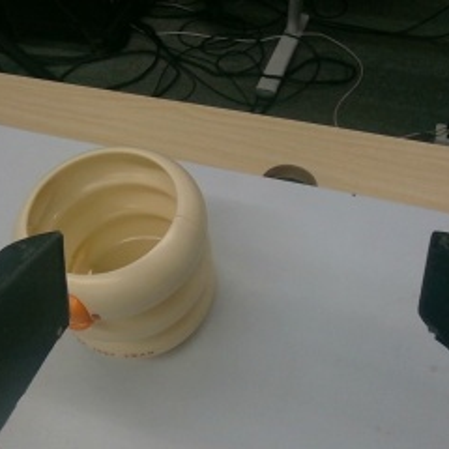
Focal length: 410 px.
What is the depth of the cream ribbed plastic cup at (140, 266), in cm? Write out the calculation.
Real size ≈ 12.2 cm
Edges: (74, 159), (184, 338)
Size in the image = √((184 - 74)² + (338 - 159)²) = 210 px
Distance from the camera = focal length · real size / size in the image = 410 · 12.2 / 210 = 23.8 cm
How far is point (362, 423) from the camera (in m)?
0.229
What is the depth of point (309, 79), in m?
1.417
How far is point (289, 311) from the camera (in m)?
0.270
